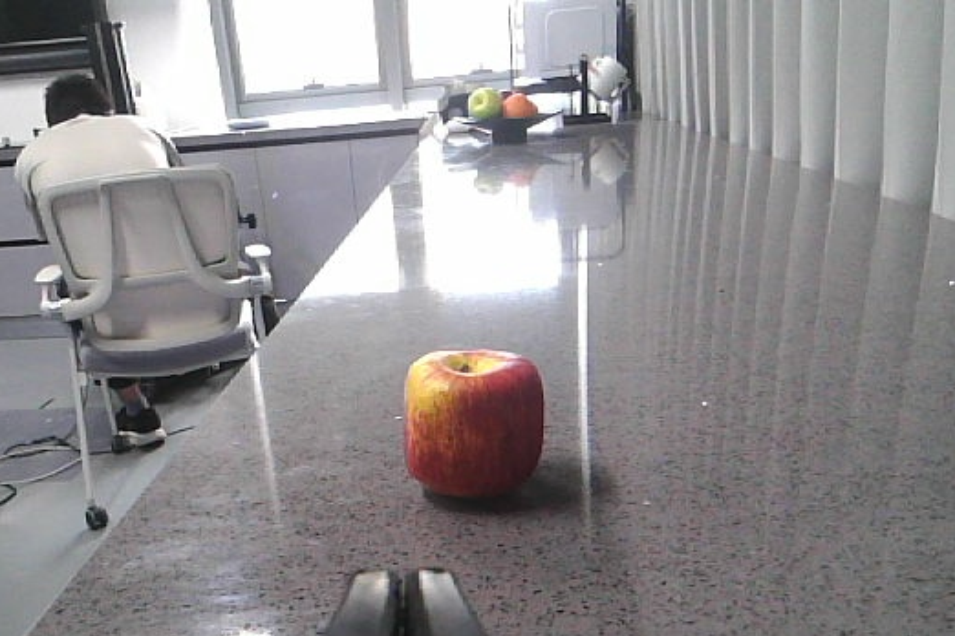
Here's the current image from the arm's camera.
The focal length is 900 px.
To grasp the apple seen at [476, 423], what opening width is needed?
0.06 m.

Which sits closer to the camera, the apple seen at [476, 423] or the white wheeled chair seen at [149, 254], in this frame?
The apple.

